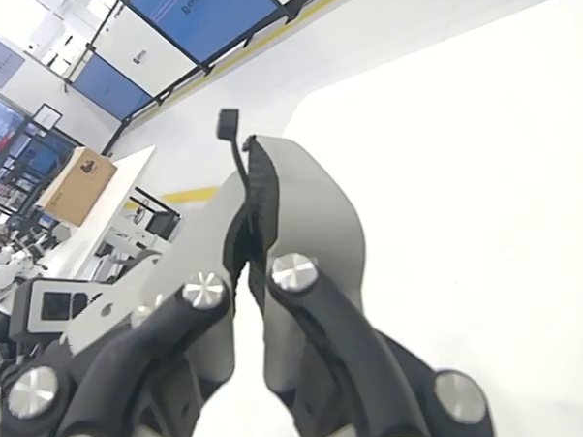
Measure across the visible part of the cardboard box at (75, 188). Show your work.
Real size: about 31.0 cm
Edges: (55, 219), (98, 154)
Size in the image = sqrt((98 - 55)^2 + (219 - 154)^2) = 78 px
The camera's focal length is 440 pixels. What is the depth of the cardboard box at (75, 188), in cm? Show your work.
Depth = focal length * real size / size in the image = 440 * 31.0 / 78 = 174.9 cm
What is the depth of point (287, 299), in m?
0.085
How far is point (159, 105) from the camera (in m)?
4.866
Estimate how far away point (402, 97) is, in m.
0.530
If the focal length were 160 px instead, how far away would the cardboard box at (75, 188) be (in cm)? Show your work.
Depth = focal length * real size / size in the image = 160 * 31.0 / 78 = 63.6 cm
